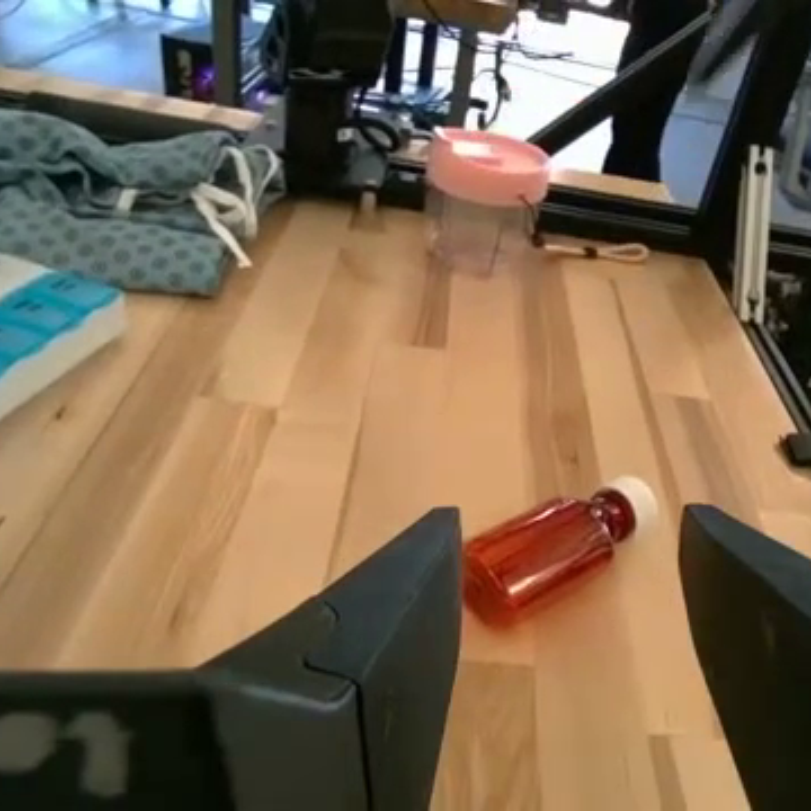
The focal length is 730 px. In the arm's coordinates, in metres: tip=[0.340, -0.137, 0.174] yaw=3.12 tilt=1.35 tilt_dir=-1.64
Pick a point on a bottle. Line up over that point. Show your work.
Bottle: at (553, 548)
Going straight down, the gripper lands: below the image
Offset right in the image ≈ 0.039 m
Offset up in the image ≈ 0.155 m
Image right, in the arm's axes = (cos(yaw), sin(yaw)) = (cos(3.12), sin(3.12)) = (-1.000, 0.022)
Image up, in the arm's axes = (-sin(yaw), cos(yaw)) = (-0.022, -1.000)
Move = offset right × image right + offset up × image up = 0.039 × (-1.000, 0.022) + 0.155 × (-0.022, -1.000) = (-0.042, -0.154) m
New position = tip + move = (0.340, -0.137) + (-0.042, -0.154) = (0.298, -0.291) m
Distance to move = √((-0.042)² + (-0.154)²) = 0.160 m
Lined up before moving (within 0.02 m)? 0.160 ≥ 0.02, so no
